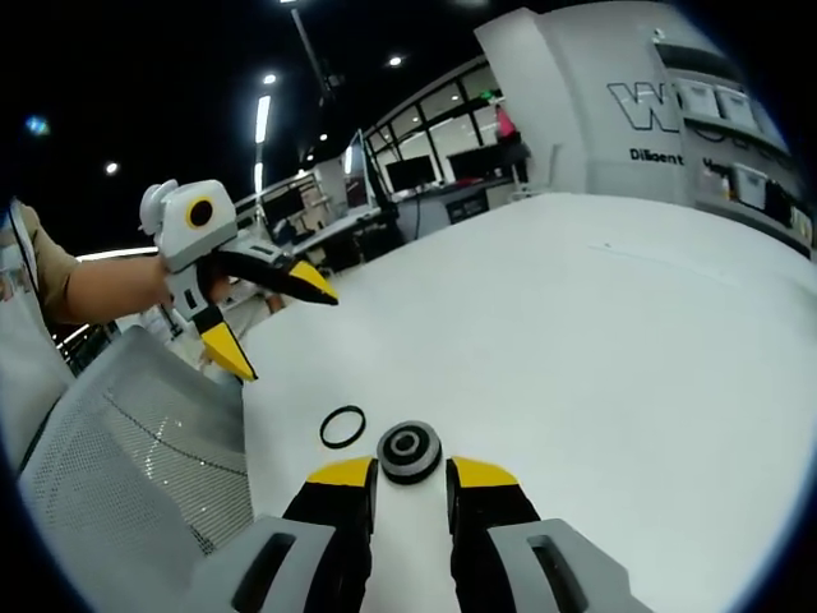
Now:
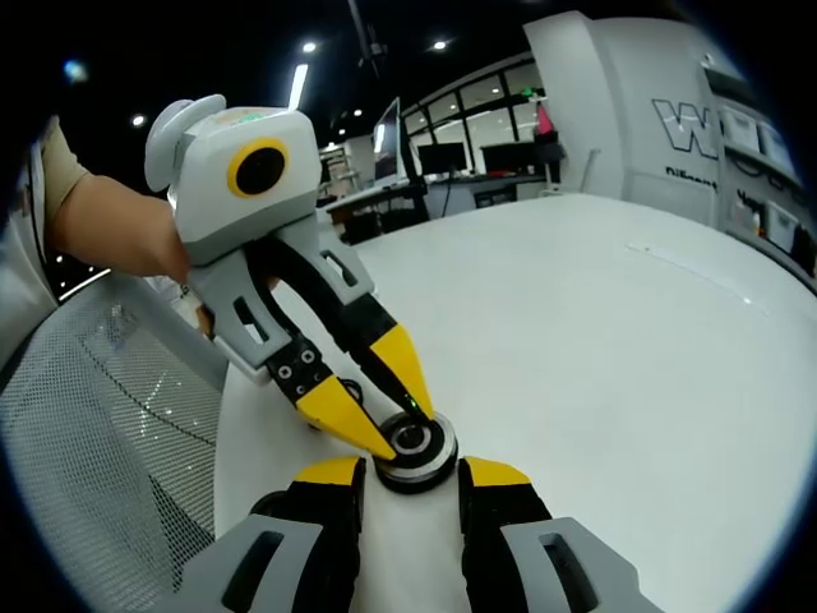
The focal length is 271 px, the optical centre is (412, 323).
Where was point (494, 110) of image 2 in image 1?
[456, 117]
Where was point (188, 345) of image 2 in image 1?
[202, 390]
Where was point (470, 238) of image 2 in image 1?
[443, 258]
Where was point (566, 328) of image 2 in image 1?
[530, 335]
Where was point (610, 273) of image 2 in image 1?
[573, 275]
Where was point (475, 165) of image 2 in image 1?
[444, 175]
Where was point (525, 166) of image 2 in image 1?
[492, 170]
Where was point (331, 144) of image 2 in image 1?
[300, 172]
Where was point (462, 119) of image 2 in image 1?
[426, 130]
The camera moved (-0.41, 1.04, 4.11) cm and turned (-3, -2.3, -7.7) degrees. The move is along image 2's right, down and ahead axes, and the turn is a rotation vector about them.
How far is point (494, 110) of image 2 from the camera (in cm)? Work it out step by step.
Same point in image 1: (456, 117)
Lens distortion: too large to triangulate
Depth by eye ≈ 246.0 cm
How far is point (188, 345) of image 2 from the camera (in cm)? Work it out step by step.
Same point in image 1: (202, 390)
Lens distortion: too large to triangulate
Depth by eye ≈ 23.4 cm
